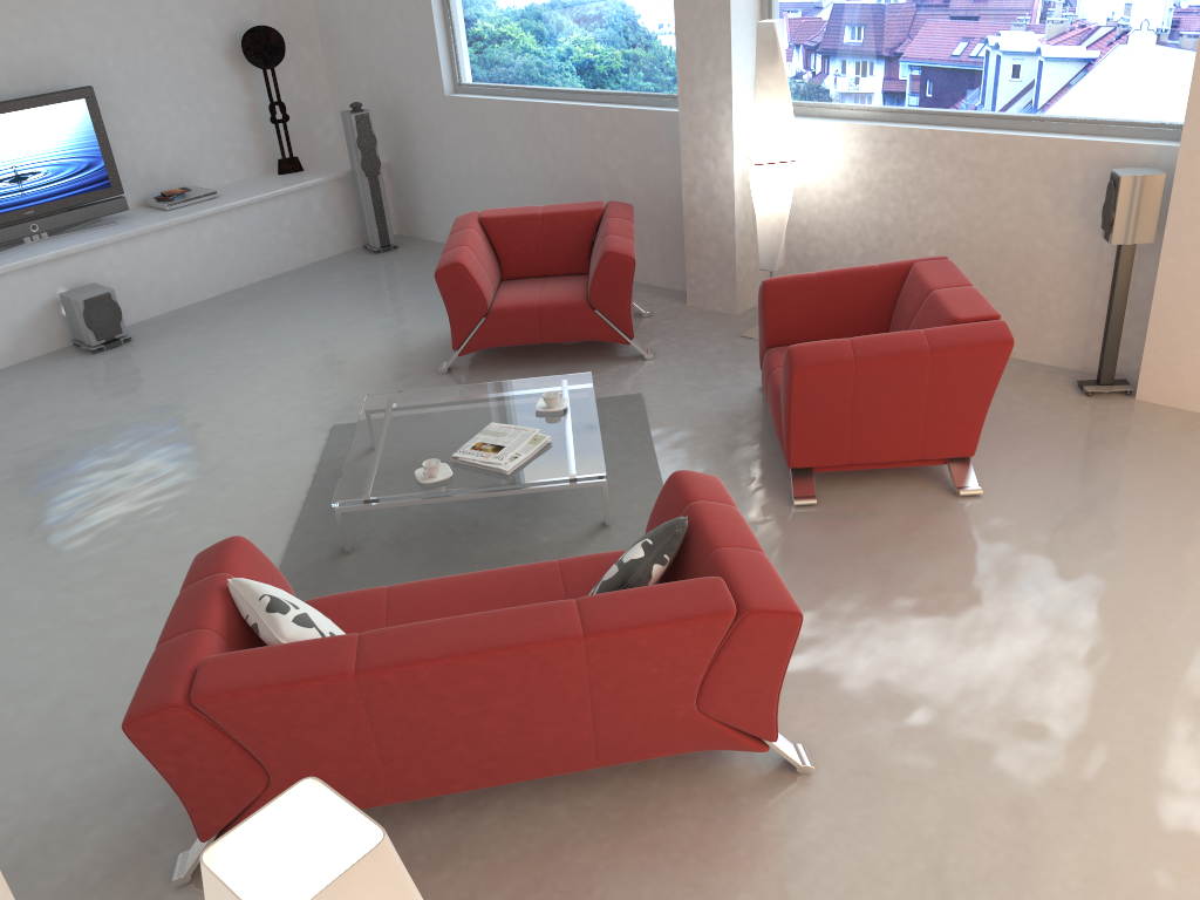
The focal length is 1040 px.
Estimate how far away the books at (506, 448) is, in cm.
463.3
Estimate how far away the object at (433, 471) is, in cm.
445.3
